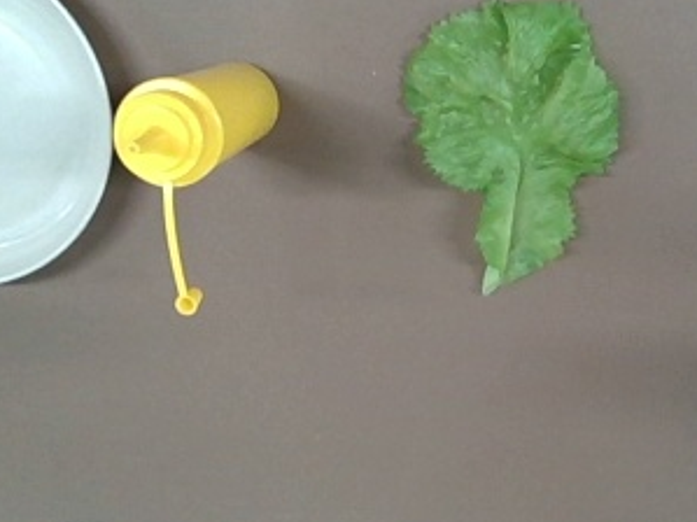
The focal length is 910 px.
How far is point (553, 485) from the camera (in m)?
0.576
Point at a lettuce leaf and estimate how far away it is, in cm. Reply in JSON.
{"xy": [514, 117], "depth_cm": 50.5}
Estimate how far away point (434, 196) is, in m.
0.534
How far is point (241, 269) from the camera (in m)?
0.549
